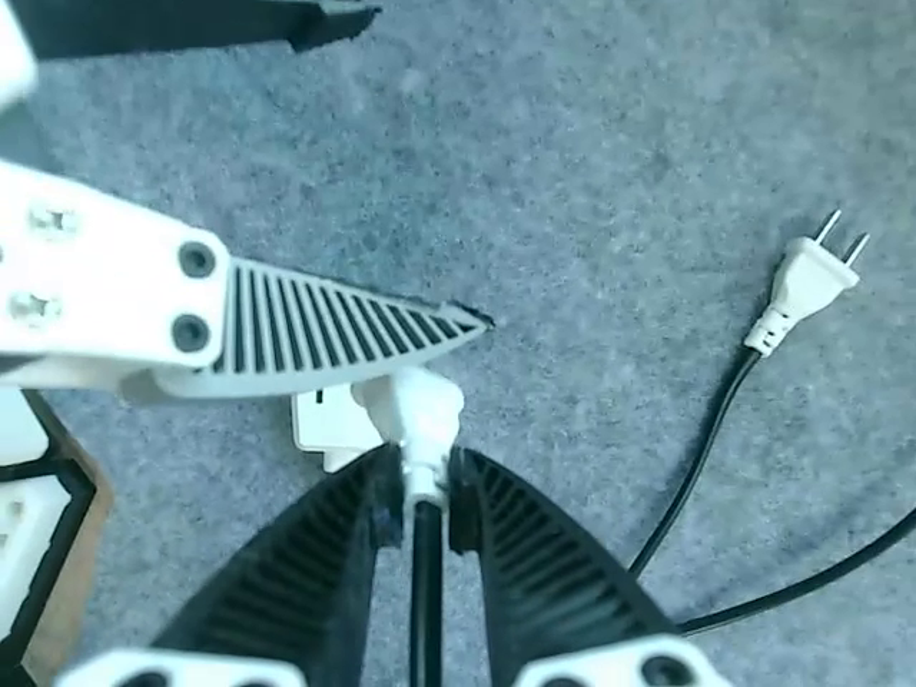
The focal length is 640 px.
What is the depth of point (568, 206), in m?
0.22
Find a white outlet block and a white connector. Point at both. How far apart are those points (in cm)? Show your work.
White outlet block: pixel (33, 504), depth ≈ 19.4 cm
White connector: pixel (809, 279), depth ≈ 21.1 cm
Difference across the image ≈ 25.1 cm
Depth difference = 21.1 - 19.4 = 1.7 cm
Total distance = √(difference across the image² + depth difference²) = √(25.1² + 1.7²) = 25.2 cm
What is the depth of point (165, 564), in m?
0.20
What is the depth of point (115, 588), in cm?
20.2
